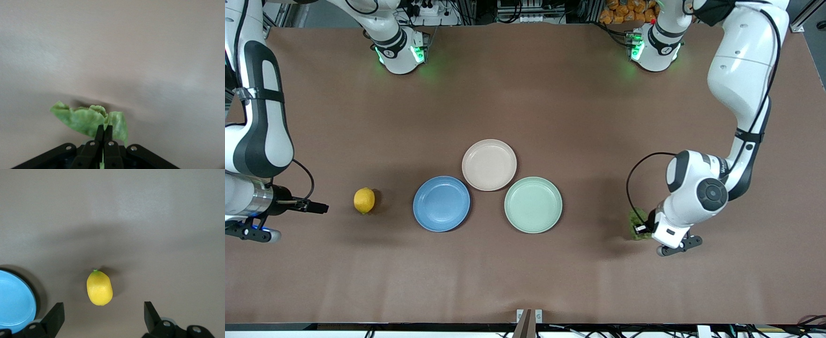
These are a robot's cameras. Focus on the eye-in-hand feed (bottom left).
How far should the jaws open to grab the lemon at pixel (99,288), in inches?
2.3 inches

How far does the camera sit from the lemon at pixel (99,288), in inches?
12.3 inches

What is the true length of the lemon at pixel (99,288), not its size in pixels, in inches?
3.5 inches

